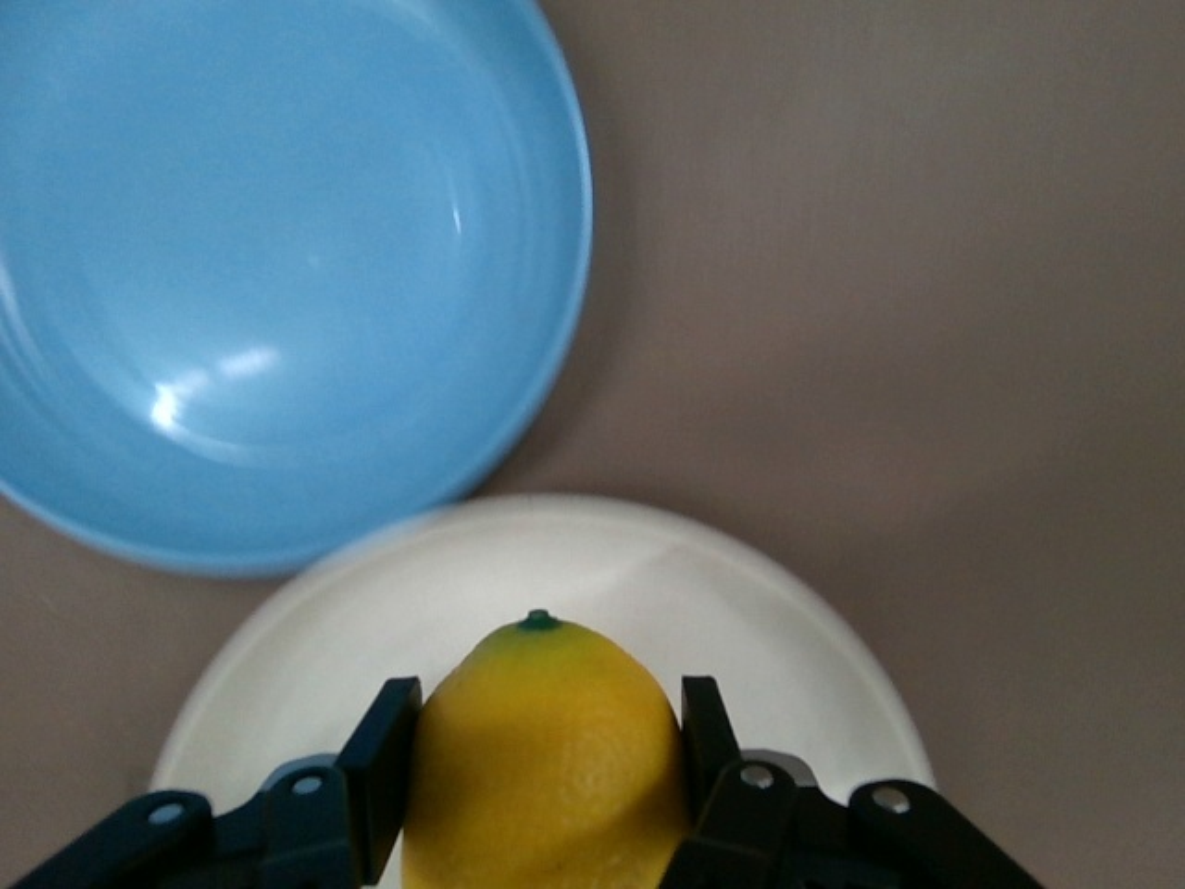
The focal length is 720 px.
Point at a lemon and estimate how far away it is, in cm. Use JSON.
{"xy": [543, 751], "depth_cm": 12.4}
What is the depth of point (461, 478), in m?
0.197
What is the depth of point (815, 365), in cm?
22.5
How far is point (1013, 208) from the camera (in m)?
0.223
